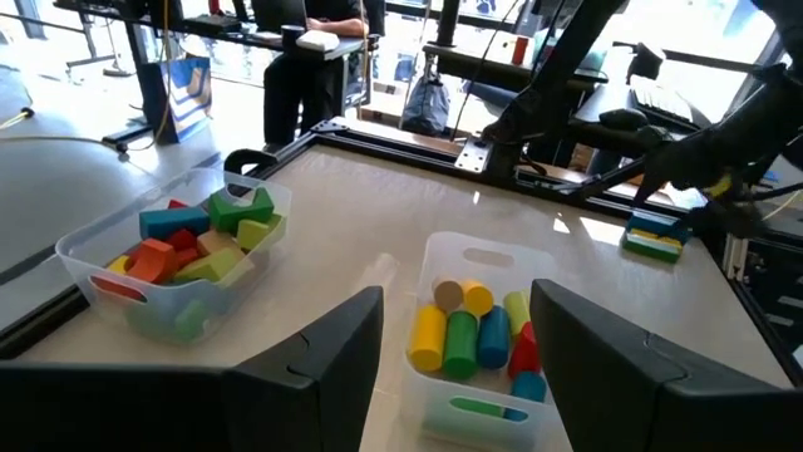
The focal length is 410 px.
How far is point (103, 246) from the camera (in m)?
0.396
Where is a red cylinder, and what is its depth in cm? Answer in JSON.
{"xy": [525, 362], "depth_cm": 36.1}
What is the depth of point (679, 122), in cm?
98.1
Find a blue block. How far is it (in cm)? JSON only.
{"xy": [159, 224], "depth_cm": 40.4}
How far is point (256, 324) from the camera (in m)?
0.407
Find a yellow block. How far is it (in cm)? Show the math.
Pixel: (428, 338)
Endpoints: (412, 336), (445, 340)
Span in pixels = sqrt((445 - 412)^2 + (340 - 336)^2) = 33 px
True span: about 3.0 cm
Distance = focal length * true span / span in pixels = 410 * 3.0 / 33 = 37.3 cm
